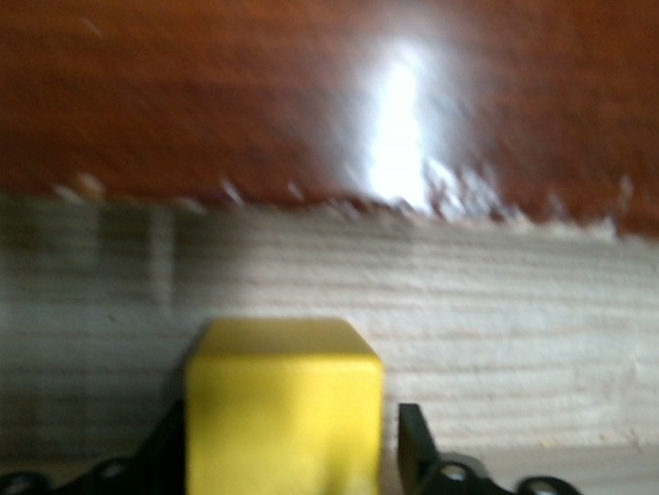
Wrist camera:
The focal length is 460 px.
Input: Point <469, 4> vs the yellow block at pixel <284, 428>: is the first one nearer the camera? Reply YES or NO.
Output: YES
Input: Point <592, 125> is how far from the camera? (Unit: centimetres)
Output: 8.1
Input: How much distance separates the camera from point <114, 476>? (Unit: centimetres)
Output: 10.9
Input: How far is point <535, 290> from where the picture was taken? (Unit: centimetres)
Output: 17.9
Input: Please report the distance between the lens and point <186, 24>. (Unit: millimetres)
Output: 69
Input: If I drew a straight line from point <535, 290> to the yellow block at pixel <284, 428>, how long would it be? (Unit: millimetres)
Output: 115
